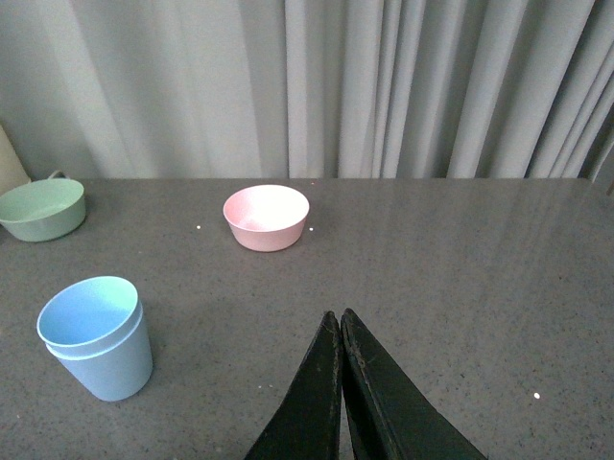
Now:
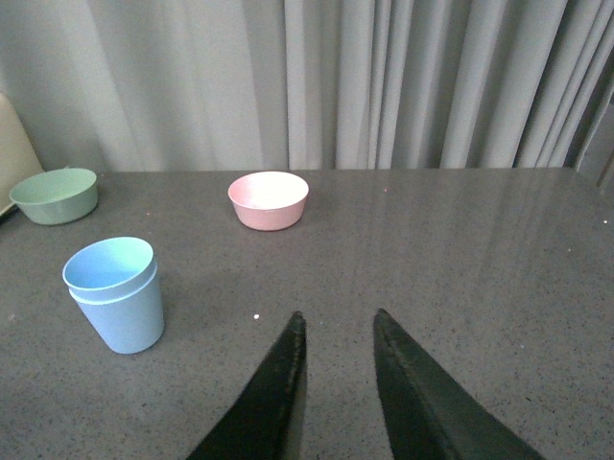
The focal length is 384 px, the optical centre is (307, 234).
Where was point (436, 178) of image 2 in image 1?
[444, 190]
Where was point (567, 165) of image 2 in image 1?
[582, 175]
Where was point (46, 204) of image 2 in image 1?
[30, 222]
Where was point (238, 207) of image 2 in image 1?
[234, 227]
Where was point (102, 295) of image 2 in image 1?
[81, 350]
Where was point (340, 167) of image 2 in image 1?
[342, 175]
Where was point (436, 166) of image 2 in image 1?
[444, 174]
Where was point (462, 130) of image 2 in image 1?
[473, 139]
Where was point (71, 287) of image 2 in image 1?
[47, 343]
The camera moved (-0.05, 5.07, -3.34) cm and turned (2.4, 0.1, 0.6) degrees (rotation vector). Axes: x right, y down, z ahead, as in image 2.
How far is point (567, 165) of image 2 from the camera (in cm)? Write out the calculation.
Match in image 1: (582, 175)
Lens distortion: small
With the camera's turn undone = (582, 175) rotated by (-2.4, -0.1, -0.6) degrees = (579, 189)
Shift in y = 189 − 165 = 24 px
Pixels from centre = 189 − 234 = -45 px
Depth = (focal length × move down − pixels from centre × move ahead) / shift = (384 × 5.07 − (-45) × (-3.34)) / 24 = (1946.88 − 150.3) / 24 = 1796.58 / 24 = 74.9 cm
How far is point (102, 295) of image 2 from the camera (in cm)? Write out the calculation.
Match in image 1: (81, 350)
Lens distortion: small
With the camera's turn undone = (81, 350) rotated by (-2.4, -0.1, -0.6) degrees = (78, 370)
Shift in y = 370 − 295 = 75 px
Pixels from centre = 370 − 234 = 136 px
Depth = (focal length × move down − pixels from centre × move ahead) / shift = (384 × 5.07 − 136 × (-3.34)) / 75 = (1946.88 − (-454.24)) / 75 = 2401.12 / 75 = 32.0 cm
